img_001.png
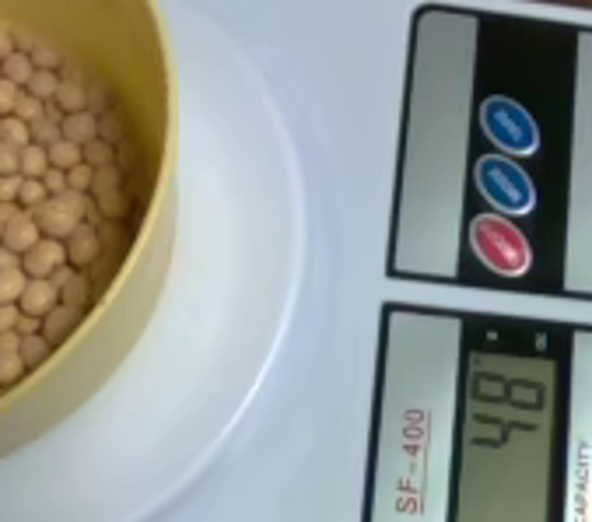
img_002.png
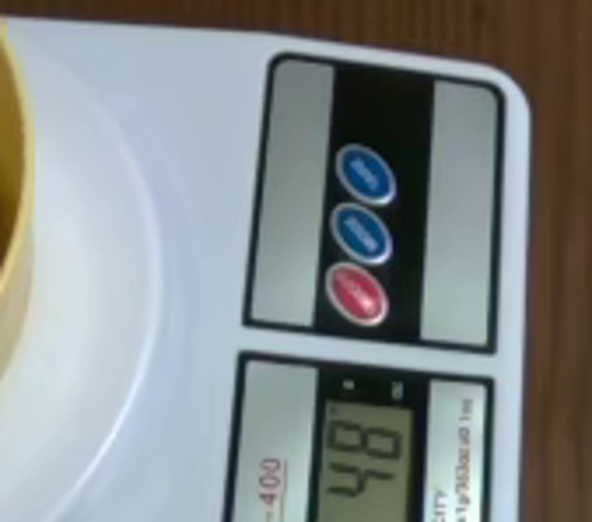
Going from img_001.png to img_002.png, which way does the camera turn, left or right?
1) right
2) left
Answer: 1)
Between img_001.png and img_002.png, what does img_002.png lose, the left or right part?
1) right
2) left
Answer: 2)
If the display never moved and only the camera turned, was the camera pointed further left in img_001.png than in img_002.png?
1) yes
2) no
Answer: 1)
